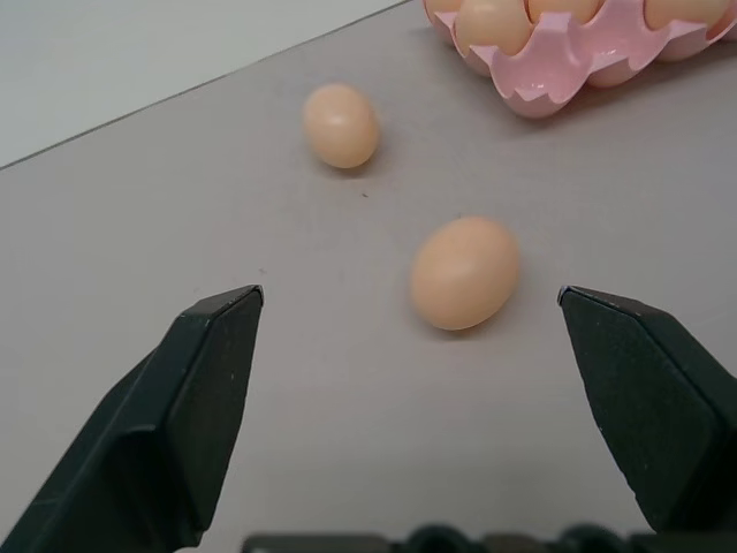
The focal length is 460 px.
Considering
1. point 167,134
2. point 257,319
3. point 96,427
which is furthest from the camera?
point 167,134

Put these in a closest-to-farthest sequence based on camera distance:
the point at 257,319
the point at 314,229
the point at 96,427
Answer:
the point at 96,427 → the point at 257,319 → the point at 314,229

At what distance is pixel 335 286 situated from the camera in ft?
0.68

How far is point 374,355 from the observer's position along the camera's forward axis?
0.598 feet

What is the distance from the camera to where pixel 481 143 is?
0.25 meters

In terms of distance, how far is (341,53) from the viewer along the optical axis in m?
0.32

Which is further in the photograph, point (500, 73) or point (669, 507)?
point (500, 73)

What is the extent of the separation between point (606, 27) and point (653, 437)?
0.26 m

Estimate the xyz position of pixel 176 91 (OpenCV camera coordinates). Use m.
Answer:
(-0.135, -0.133, 0.317)

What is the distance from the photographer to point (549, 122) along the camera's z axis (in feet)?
0.82

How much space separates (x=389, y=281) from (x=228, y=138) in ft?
0.49

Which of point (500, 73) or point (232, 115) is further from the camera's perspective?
point (232, 115)

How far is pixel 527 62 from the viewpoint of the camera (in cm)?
25.0

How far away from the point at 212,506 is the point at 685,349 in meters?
0.08

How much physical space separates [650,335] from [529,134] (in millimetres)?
199

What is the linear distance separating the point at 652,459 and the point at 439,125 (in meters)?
0.22

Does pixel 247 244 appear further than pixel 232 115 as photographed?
No

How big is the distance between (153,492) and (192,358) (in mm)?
19

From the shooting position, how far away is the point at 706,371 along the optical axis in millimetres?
66

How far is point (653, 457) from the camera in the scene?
7.1 cm

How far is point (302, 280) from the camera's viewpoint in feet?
0.69

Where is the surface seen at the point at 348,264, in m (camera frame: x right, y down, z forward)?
(-0.009, -0.007, 0.212)

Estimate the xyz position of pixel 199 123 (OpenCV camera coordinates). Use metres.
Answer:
(-0.110, -0.101, 0.293)
